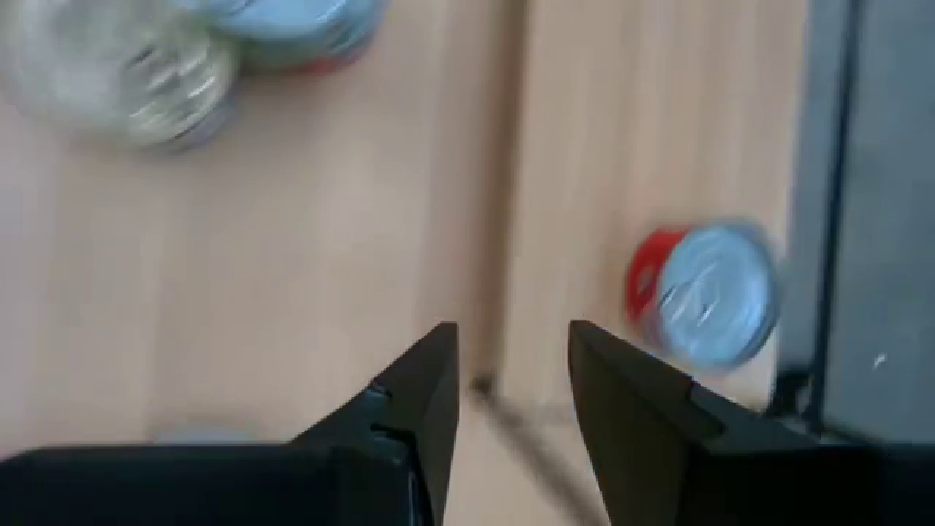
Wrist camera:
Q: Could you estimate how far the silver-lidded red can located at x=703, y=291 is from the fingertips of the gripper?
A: 7.6 in.
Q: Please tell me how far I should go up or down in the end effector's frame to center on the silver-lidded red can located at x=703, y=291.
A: 2.0 in down.
